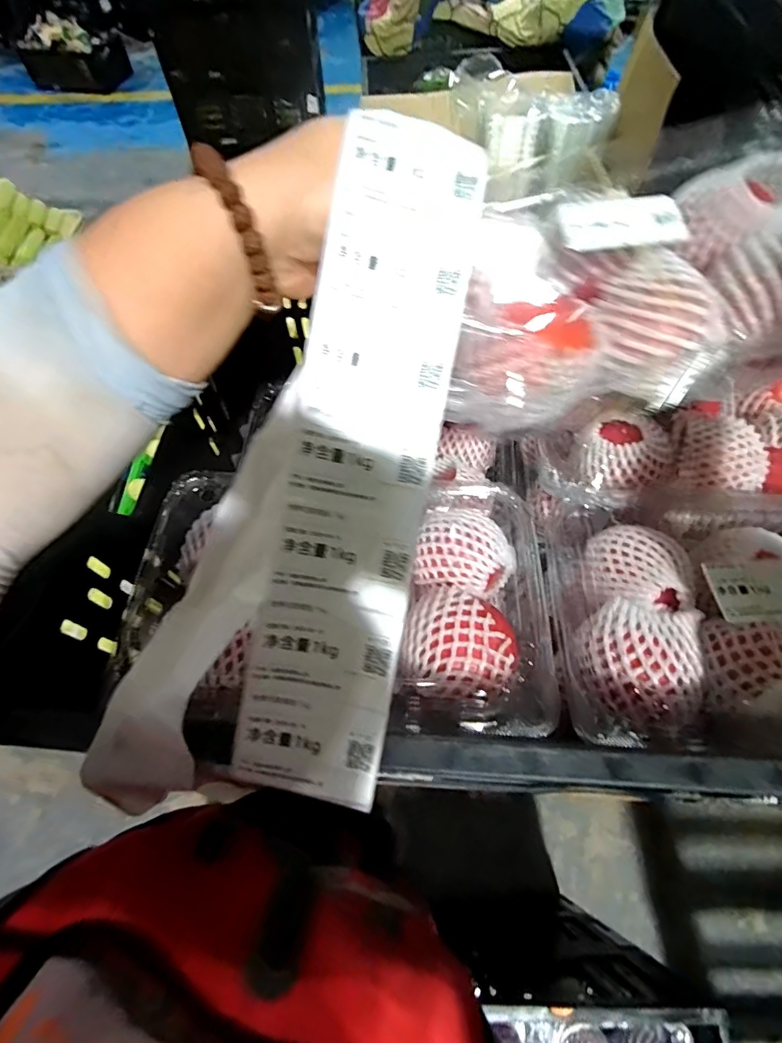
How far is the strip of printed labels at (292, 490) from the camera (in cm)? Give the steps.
Endpoints: (421, 123), (137, 814)
True size ≈ 32.9 cm
Apparent size = √((421 − 137)² + (814 − 123)²) = 747 px
Focal length ≈ 470 px
Distance = focal length × true size / apparent size = 470 × 32.9 / 747 = 20.7 cm
